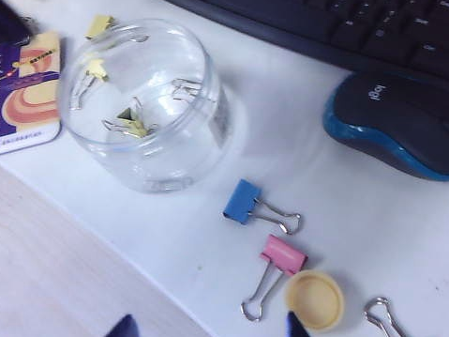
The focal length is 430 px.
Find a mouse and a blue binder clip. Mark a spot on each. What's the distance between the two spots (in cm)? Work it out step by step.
Mouse: pixel (410, 123), depth ≈ 25.3 cm
Blue binder clip: pixel (243, 201), depth ≈ 27.5 cm
Offset in the image plane ≈ 11.1 cm
Depth offset = 27.5 − 25.3 = 2.2 cm
Total distance = √(offset in the image plane² + depth offset²) = √(11.1² + 2.2²) = 11.3 cm
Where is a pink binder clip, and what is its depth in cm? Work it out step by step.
Position in the image: (280, 256)
Edge pixels: (245, 318), (289, 245)
Size in the image = √((289 − 245)² + (318 − 245)²) = 85 px
True size ≈ 4.9 cm
Distance from the camera = focal length × true size ÷ size in the image = 430 × 4.9 ÷ 85 = 24.8 cm
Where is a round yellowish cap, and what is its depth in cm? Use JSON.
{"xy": [314, 295], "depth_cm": 24.4}
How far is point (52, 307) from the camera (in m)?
0.332
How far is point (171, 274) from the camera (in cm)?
26.8
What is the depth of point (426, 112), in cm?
25.5
